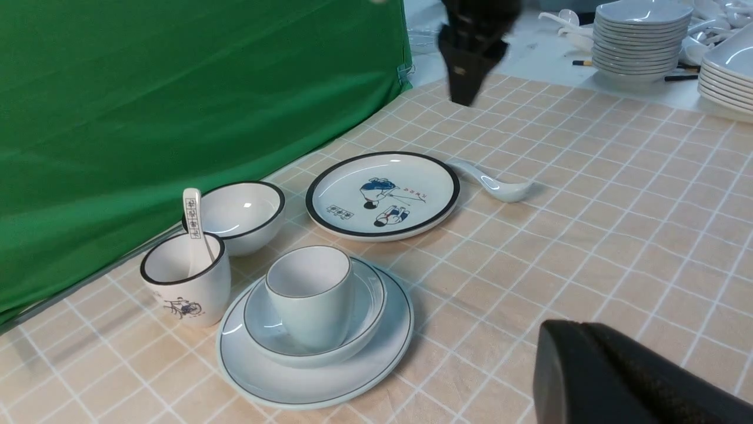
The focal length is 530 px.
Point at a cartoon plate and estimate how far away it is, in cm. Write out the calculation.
Position in the image: (383, 196)
Opposite edges: (305, 200), (458, 193)
Span in the image = sqrt((458 - 305)^2 + (200 - 193)^2) = 153 px
True span: about 18.6 cm
Distance from the camera = focal length * true span / span in the image = 530 * 18.6 / 153 = 64.4 cm
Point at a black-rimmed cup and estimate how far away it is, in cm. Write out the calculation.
Position in the image: (192, 296)
Opposite edges: (184, 233), (186, 324)
Span in the image = sqrt((186 - 184)^2 + (324 - 233)^2) = 91 px
True span: about 8.8 cm
Distance from the camera = focal length * true span / span in the image = 530 * 8.8 / 91 = 51.3 cm
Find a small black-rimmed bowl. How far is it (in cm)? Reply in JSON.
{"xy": [244, 205], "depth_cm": 62.8}
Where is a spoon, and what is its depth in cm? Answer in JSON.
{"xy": [508, 193], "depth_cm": 63.9}
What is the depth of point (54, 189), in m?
0.564
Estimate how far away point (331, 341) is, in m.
0.445
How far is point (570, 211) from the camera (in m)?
0.618
